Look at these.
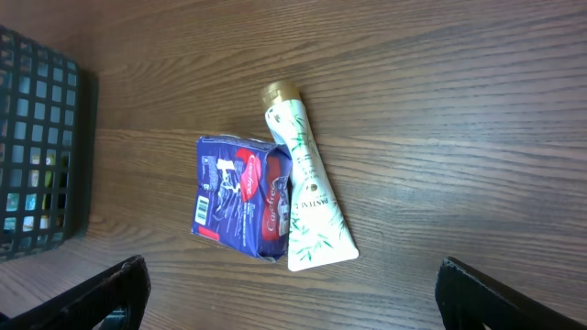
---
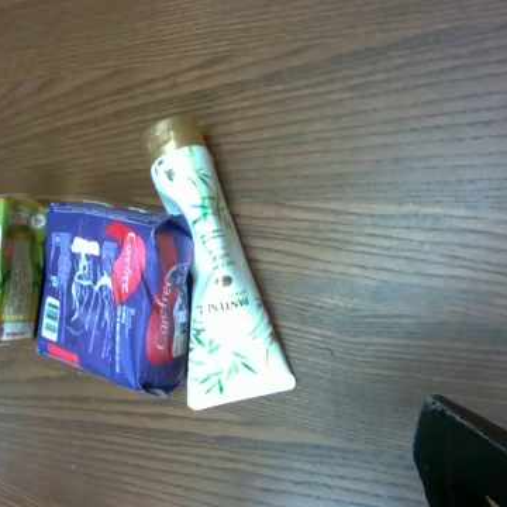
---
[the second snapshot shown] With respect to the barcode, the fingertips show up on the right side of the frame.
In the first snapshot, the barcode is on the left.
